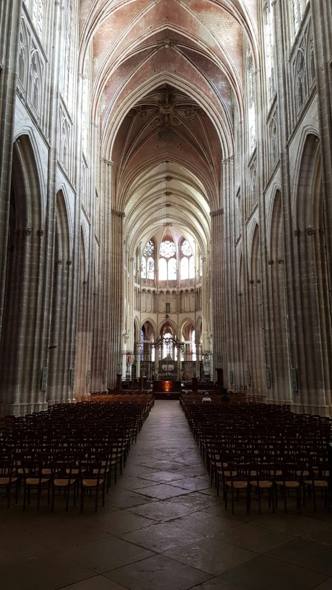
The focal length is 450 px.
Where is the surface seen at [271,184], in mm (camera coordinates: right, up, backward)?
(4984, 5228, -21328)

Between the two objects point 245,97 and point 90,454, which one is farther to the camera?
point 245,97

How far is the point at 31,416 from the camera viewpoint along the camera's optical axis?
1386cm

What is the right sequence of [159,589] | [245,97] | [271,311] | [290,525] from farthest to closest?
1. [245,97]
2. [271,311]
3. [290,525]
4. [159,589]

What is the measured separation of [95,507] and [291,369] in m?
11.9

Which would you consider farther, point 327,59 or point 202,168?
point 202,168

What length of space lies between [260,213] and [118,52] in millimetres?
16932

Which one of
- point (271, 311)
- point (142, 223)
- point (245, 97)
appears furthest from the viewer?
point (142, 223)

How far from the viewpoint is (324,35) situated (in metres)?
13.6

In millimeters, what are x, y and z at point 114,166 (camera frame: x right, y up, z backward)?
(-4993, 12507, -43969)

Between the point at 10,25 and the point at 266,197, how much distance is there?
13899 millimetres

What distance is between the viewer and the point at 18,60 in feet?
45.5

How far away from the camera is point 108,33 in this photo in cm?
3009

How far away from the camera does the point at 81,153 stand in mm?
24219

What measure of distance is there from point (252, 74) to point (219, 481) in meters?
25.2

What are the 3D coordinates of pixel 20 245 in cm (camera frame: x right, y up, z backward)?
(-529, 182, -1642)

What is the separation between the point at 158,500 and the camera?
22.9 feet

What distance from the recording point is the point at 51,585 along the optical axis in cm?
408

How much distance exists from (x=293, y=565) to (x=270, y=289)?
58.3ft

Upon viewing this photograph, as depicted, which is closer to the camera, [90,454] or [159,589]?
[159,589]

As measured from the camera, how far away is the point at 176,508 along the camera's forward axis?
6562 mm

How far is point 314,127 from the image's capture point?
14.9 m

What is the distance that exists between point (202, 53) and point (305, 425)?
29.7 meters
